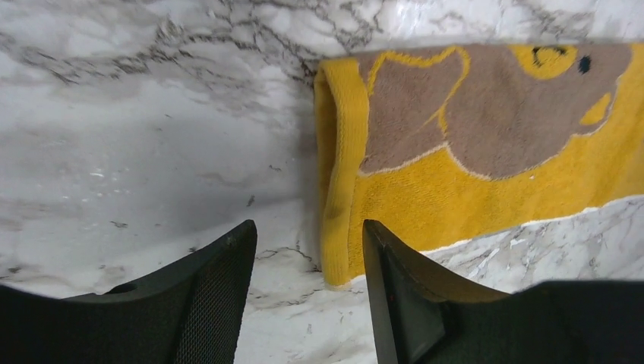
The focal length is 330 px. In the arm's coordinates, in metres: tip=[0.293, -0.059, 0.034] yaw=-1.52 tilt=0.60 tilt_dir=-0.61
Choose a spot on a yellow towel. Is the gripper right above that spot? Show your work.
Yellow towel: pixel (481, 136)
Going straight down, the gripper lands at: (293, 206)
Offset right in the image ~ 0.110 m
Offset up in the image ~ 0.028 m
Image right, in the arm's axes = (cos(yaw), sin(yaw)) = (cos(-1.52), sin(-1.52)) = (0.051, -0.999)
Image up, in the arm's axes = (-sin(yaw), cos(yaw)) = (0.999, 0.051)
Move = offset right * image right + offset up * image up = 0.110 * (0.051, -0.999) + 0.028 * (0.999, 0.051) = (0.034, -0.108) m
New position = tip + move = (0.293, -0.059) + (0.034, -0.108) = (0.327, -0.167) m
Length of the move = sqrt(0.034**2 + (-0.108)**2) = 0.113 m
Lined up (within 0.02 m)? 0.113 >= 0.02, so no
